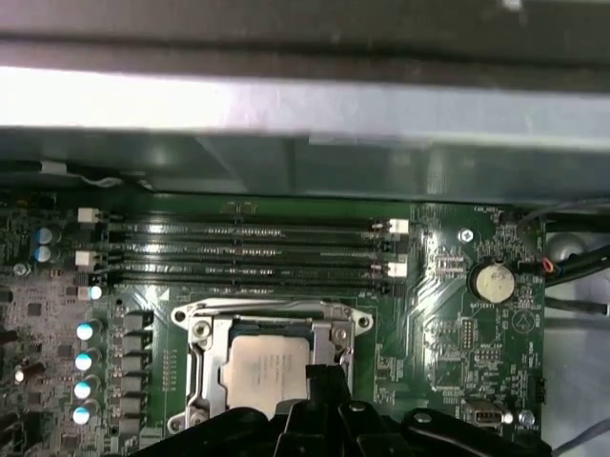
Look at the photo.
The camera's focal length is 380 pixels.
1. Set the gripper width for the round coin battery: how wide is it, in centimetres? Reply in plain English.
The real width of the round coin battery is roughly 2.3 cm.
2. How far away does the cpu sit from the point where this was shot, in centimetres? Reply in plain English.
The camera is separated from the cpu by 18.6 cm.
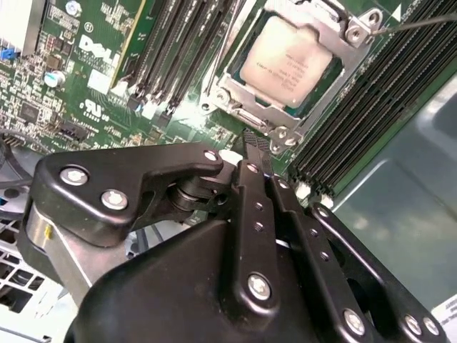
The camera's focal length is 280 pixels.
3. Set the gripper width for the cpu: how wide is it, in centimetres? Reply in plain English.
The real width of the cpu is roughly 4.3 cm.
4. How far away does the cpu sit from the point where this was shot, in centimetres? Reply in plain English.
The camera is separated from the cpu by 16.2 cm.
